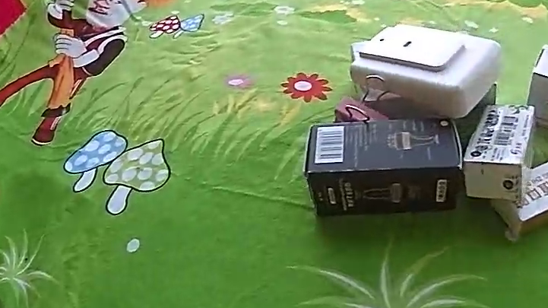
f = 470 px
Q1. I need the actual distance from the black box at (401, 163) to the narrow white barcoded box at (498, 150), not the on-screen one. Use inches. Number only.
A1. 2.1

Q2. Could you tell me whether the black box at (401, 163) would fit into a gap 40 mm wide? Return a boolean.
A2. False

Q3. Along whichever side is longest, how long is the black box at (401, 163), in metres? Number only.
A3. 0.082

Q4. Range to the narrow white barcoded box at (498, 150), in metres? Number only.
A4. 0.236

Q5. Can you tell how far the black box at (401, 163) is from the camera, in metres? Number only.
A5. 0.240

